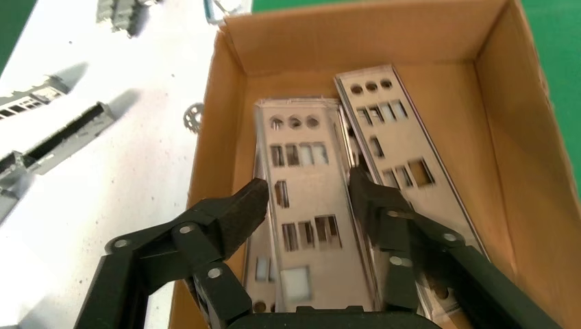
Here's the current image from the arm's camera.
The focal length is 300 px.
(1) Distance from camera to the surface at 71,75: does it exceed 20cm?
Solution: Yes.
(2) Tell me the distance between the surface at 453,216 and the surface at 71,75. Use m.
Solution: About 0.551m.
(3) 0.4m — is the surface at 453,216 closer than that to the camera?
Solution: Yes.
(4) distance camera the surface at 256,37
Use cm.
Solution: About 21.1cm.
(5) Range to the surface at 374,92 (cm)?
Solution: About 21.1cm.
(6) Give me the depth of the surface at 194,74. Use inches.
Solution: About 16.0in.
